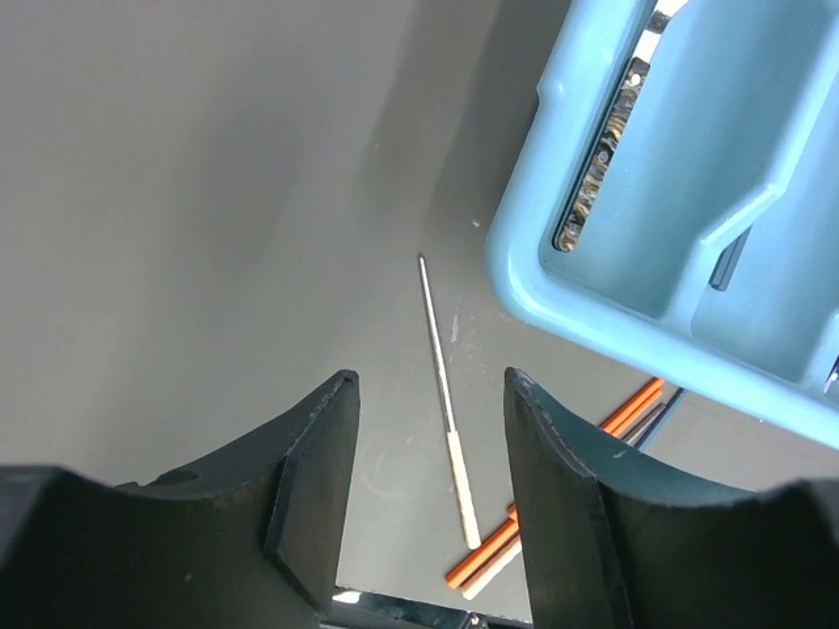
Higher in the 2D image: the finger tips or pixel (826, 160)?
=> Pixel (826, 160).
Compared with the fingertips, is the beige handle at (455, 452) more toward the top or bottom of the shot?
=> Bottom.
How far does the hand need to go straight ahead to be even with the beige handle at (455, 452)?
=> 2 in.
